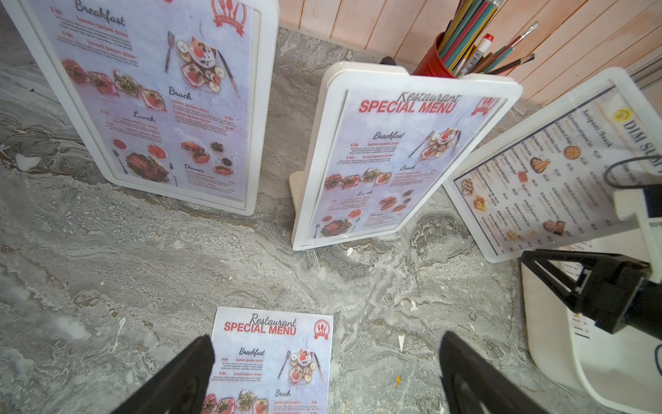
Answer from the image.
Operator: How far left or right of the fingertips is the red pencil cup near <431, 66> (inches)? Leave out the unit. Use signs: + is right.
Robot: 6.1
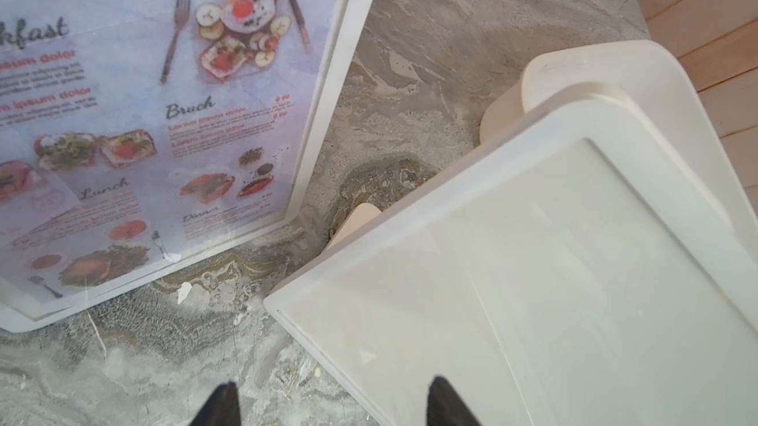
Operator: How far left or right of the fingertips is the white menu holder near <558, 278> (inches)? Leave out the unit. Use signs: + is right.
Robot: 2.7
